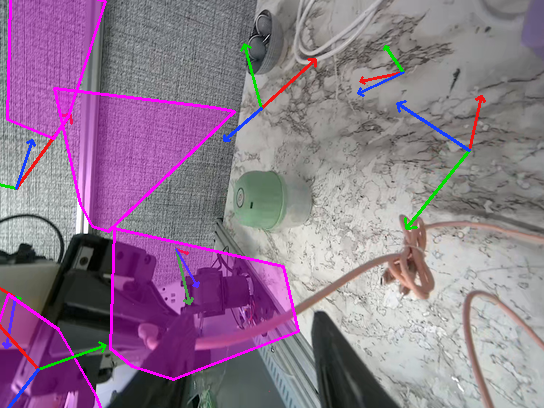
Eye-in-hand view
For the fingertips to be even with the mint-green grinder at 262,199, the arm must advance 25.4 cm.
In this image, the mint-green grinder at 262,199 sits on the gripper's right.
